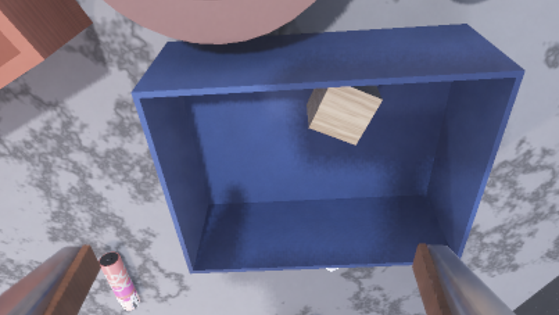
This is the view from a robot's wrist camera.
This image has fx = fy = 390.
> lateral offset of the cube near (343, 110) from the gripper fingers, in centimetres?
right by 3.2
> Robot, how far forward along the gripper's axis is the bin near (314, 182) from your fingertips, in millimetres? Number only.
130
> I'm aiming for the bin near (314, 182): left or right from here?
right
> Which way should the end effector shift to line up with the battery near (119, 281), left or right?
left
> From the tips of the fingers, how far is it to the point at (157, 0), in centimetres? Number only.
9.8
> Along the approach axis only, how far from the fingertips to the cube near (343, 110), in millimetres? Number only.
105
